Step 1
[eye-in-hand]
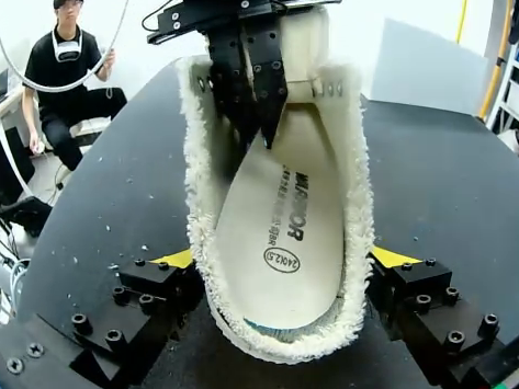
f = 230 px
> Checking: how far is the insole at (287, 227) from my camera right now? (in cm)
About 11.4 cm from the camera.
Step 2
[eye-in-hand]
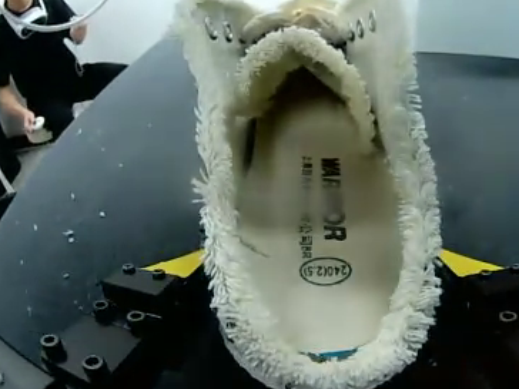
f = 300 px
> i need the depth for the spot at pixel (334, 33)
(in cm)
14.0 cm, roughly.
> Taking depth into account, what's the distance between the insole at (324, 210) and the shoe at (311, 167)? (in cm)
It's about 2.4 cm.
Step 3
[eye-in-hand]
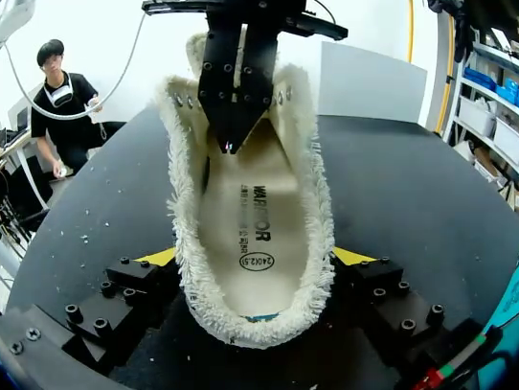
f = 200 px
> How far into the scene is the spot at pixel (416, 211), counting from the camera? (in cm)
14.8 cm, roughly.
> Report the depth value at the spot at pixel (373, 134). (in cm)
About 28.4 cm from the camera.
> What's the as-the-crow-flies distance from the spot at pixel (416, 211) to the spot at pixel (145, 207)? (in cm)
It's about 24.6 cm.
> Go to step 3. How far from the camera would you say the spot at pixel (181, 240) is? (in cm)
Its depth is about 7.7 cm.
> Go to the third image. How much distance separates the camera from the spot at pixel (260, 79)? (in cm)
It's about 10.5 cm away.
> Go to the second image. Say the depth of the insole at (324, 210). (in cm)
Roughly 11.8 cm from the viewpoint.
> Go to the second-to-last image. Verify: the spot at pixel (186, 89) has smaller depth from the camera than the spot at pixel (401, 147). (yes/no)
No.
